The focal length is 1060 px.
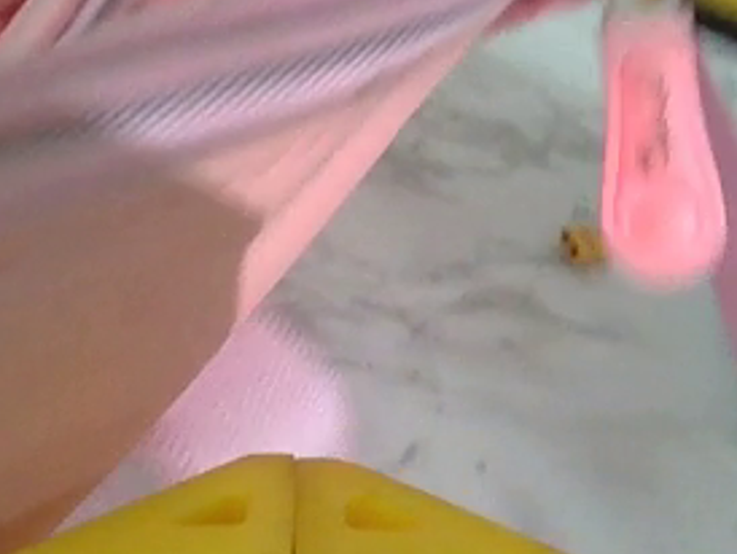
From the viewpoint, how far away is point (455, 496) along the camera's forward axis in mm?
330

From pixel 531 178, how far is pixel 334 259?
109mm

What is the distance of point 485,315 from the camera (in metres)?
0.386

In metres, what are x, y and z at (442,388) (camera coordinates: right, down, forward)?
(0.024, 0.036, 0.357)

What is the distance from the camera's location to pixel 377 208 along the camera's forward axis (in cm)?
40.8

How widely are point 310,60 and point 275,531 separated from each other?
4.6cm

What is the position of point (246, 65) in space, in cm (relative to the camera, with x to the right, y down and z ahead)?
(-1.2, -2.0, 9.9)

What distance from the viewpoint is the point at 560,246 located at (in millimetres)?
423

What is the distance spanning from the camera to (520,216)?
0.429m

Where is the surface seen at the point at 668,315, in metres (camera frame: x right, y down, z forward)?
(0.114, 0.014, 0.414)

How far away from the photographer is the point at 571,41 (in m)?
0.537

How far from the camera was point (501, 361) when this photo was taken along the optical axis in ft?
1.222

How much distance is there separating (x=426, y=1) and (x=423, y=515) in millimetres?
51

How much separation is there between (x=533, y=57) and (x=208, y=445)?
28.6 centimetres

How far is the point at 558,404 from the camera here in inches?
14.43

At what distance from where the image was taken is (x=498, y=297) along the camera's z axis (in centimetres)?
39.4
